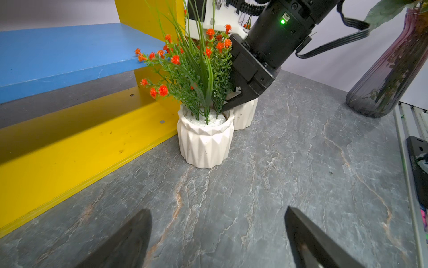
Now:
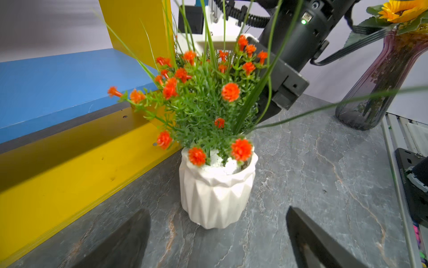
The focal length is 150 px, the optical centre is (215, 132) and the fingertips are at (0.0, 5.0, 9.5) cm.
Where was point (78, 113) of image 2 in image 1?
[88, 77]
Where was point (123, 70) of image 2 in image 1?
[131, 41]
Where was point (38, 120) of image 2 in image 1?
[50, 79]
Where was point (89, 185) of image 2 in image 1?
[98, 156]
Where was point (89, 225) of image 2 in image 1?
[99, 192]
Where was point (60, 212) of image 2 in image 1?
[72, 179]
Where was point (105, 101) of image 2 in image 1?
[114, 67]
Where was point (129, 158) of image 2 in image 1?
[137, 133]
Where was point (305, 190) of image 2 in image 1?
[311, 171]
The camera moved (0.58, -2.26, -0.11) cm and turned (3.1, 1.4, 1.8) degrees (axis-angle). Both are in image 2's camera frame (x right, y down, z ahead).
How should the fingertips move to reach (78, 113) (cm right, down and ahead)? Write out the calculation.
Match in image 1: (88, 77)
Lens distortion: small, but non-square pixels can throw off triangulation
Estimated depth ≈ 15.7 cm
Right of the camera ≈ -14.4 cm
Down from the camera ≈ -1.8 cm
From the fingertips = (right, down, depth) - fingertips = (-14.4, -1.8, 15.7) - (0.0, 5.0, 9.5) = (-14.4, -6.8, 6.2) cm
If I closed now, would that point be between the fingertips? no
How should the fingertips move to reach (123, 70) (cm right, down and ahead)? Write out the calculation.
Match in image 1: (131, 41)
Lens distortion: small, but non-square pixels can throw off triangulation
Estimated depth ≈ 23.2 cm
Right of the camera ≈ -14.2 cm
Down from the camera ≈ -8.9 cm
From the fingertips = (right, down, depth) - fingertips = (-14.2, -8.9, 23.2) - (0.0, 5.0, 9.5) = (-14.2, -13.9, 13.7) cm
If I closed now, would that point be between the fingertips? no
